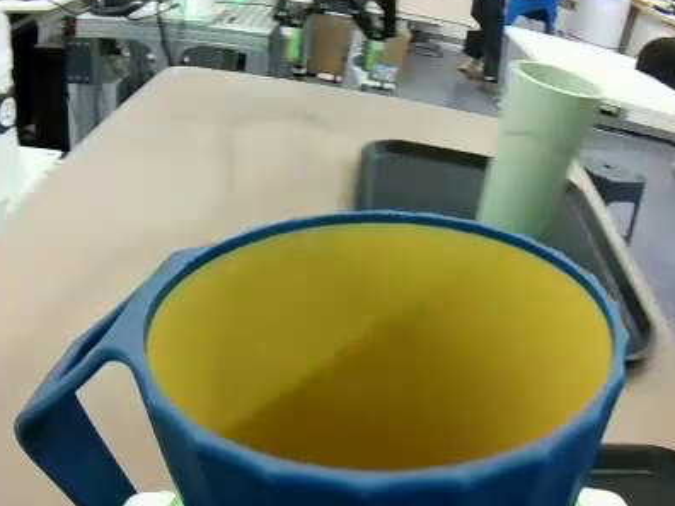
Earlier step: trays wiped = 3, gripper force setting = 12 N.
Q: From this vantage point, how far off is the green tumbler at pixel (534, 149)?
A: approx. 0.51 m
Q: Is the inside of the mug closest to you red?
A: No, it's yellow.
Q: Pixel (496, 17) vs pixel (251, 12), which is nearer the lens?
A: pixel (251, 12)
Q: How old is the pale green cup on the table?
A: I can't tell its age from the photo.
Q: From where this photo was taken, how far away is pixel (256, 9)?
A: approx. 1.87 m
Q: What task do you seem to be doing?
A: Apparently picking up or moving a mug.
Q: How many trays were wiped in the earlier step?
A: 3 trays
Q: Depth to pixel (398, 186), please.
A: approx. 0.63 m
